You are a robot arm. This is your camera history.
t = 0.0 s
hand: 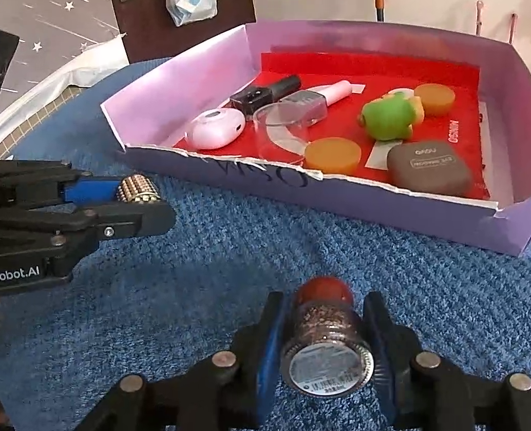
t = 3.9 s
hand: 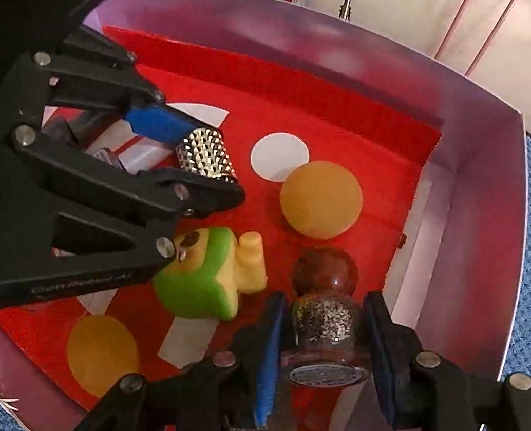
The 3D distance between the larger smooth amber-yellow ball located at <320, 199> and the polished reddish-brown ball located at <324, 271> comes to 3.7 cm.
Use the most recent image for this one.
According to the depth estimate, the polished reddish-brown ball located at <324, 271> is 11.6 cm from the camera.
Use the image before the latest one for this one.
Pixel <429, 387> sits 6.1 cm from the camera.
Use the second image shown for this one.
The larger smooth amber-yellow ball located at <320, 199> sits 14.0 cm from the camera.
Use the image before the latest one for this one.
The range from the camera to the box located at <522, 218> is 11.1 cm.
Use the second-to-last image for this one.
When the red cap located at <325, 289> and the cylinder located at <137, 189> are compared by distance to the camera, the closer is the red cap.
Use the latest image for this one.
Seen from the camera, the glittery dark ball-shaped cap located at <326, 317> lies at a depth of 9.9 cm.
